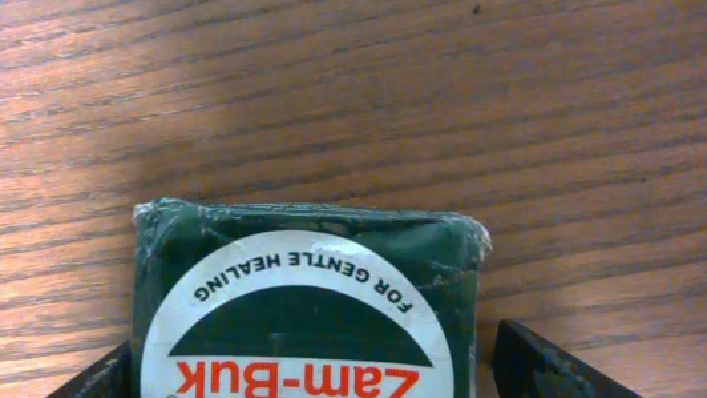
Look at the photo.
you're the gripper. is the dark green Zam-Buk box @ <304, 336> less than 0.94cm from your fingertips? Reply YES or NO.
NO
